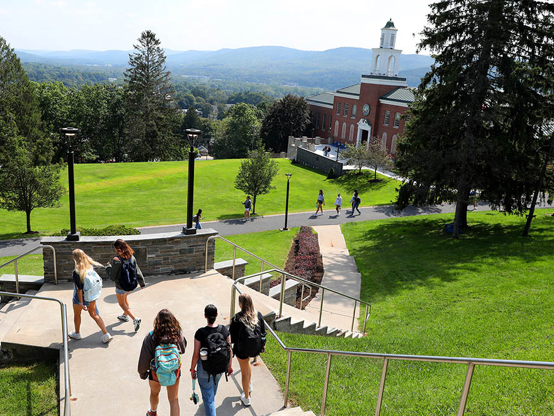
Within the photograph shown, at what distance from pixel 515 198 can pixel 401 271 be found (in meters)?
8.30

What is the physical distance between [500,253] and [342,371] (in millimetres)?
11600

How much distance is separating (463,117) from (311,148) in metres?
32.5

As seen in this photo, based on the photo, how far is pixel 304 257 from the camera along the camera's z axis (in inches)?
676

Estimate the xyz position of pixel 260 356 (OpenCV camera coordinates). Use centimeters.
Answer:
(-27, 243, 718)

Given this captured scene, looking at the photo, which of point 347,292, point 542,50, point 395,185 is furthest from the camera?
point 395,185

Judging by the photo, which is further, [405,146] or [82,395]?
[405,146]

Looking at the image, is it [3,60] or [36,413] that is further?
[3,60]

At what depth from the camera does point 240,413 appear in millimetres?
5735

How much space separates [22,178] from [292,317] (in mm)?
17507

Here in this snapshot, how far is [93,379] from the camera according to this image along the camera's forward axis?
6.32 m

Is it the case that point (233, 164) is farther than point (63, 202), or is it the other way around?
point (233, 164)

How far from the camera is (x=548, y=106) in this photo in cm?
1794

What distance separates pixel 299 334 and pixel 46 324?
484 centimetres

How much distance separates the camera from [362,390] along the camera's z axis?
6352 millimetres

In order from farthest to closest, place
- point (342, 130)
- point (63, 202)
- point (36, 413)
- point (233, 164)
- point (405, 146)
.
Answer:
point (342, 130) → point (233, 164) → point (63, 202) → point (405, 146) → point (36, 413)

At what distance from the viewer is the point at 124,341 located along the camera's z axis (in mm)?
7346

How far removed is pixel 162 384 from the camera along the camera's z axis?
4978mm

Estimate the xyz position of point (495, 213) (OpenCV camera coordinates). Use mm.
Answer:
(12406, 306, 25402)

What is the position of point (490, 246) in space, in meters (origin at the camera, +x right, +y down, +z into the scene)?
(8.33, 1.49, 17.45)

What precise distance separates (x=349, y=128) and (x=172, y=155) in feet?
78.7

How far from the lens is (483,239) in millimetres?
18631

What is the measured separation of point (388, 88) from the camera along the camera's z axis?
169ft
